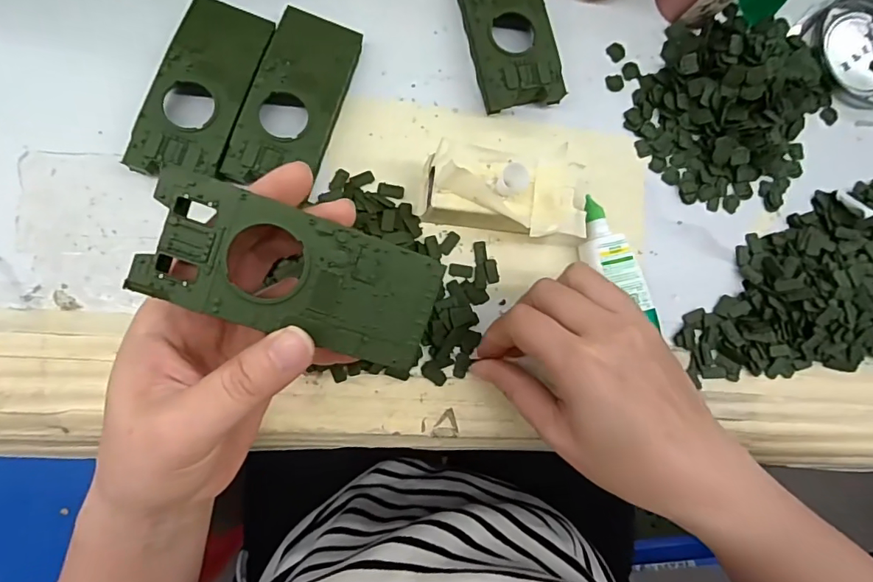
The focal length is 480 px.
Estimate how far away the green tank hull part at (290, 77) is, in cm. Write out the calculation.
Endpoints: (310, 13), (244, 184)
Physical size ≈ 10.2 cm
Size in the image = sqrt((310 - 244)^2 + (184 - 13)^2) = 183 px
Distance = focal length * physical size / size in the image = 480 * 10.2 / 183 = 26.8 cm
